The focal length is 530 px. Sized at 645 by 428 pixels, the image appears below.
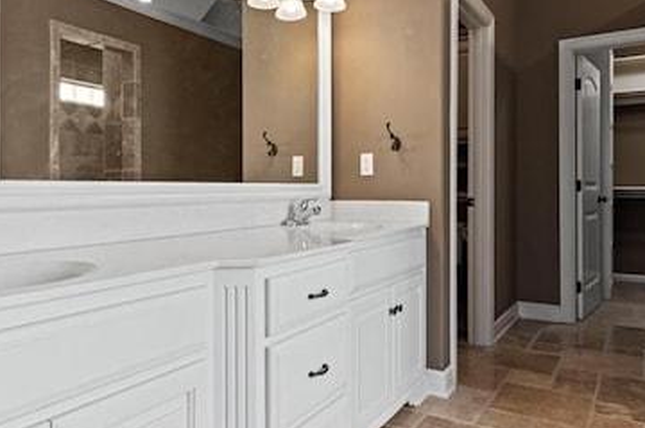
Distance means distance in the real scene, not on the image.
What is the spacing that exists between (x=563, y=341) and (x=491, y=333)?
1.64ft

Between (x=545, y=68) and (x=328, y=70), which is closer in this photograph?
(x=328, y=70)

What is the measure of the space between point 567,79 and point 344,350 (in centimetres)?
317

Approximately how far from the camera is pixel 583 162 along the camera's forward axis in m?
4.17

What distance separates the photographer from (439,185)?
8.80 ft

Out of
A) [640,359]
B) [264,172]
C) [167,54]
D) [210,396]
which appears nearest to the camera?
[210,396]

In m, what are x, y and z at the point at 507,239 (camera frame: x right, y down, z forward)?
(1.36, 0.18, 4.05)

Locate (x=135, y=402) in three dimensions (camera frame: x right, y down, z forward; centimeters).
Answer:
(-40, 40, 113)

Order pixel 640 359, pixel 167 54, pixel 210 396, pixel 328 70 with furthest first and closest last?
pixel 640 359 → pixel 328 70 → pixel 167 54 → pixel 210 396

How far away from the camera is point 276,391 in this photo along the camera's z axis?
1460 mm

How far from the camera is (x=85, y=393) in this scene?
3.35 ft

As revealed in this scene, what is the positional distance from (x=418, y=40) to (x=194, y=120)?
1292 millimetres

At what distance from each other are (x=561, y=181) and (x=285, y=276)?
10.5 feet

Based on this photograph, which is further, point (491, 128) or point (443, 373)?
point (491, 128)

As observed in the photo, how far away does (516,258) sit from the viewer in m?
4.26

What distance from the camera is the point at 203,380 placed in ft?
4.33

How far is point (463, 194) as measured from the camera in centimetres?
409

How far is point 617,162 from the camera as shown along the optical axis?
591 centimetres

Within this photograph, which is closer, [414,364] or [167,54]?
[167,54]

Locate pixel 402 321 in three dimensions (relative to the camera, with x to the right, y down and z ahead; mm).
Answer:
(351, 477, 2437)

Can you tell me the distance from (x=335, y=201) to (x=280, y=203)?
46 cm

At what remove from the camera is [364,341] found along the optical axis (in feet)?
6.93

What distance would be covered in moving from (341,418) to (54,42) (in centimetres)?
147
